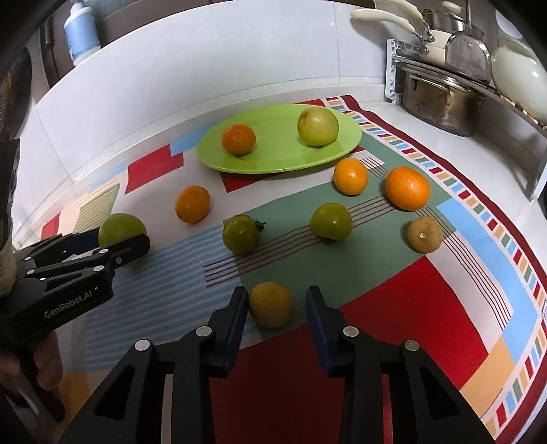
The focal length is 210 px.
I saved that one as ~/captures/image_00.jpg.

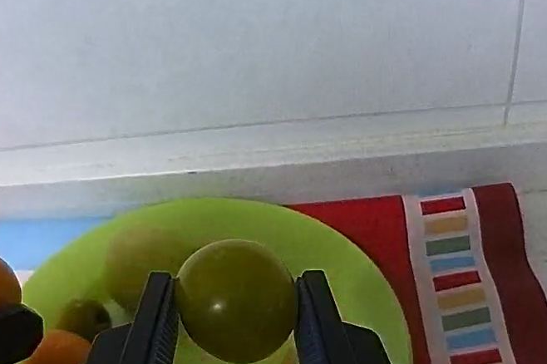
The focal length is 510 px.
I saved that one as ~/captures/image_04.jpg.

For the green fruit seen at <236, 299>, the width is 3cm.
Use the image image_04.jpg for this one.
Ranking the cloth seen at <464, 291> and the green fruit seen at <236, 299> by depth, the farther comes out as the cloth.
